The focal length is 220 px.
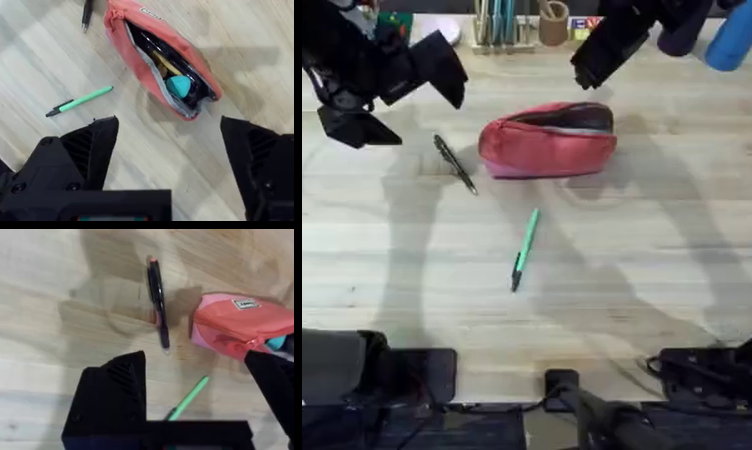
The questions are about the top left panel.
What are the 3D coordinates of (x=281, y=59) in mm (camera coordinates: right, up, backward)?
(235, 89, -371)

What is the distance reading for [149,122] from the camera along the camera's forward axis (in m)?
0.437

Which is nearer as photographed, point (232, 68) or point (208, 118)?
point (232, 68)

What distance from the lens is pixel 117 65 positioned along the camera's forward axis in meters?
0.419

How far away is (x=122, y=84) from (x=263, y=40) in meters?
0.263

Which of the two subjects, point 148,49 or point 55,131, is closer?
point 148,49

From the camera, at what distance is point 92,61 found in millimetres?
425

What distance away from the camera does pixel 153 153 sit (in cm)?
45.2

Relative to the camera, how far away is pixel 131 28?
13.30 inches

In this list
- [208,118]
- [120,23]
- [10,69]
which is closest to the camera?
[120,23]

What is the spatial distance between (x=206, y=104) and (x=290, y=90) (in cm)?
15.1

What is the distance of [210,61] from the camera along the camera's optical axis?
391mm

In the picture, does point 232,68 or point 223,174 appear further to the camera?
point 223,174

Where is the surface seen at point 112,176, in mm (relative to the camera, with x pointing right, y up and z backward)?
(-71, -138, -479)

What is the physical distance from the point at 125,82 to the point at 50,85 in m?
0.145

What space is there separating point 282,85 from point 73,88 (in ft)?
1.270

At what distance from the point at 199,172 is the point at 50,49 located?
37.0cm

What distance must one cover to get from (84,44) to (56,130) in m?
0.183

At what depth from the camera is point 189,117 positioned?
34.7 cm

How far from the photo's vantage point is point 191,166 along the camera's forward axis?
1.465 feet

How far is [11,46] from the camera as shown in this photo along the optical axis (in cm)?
44.2

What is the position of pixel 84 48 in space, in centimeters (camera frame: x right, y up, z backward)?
(-11.4, 11.3, -42.2)

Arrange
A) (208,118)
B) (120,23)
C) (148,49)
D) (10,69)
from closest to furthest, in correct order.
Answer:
(120,23), (148,49), (208,118), (10,69)
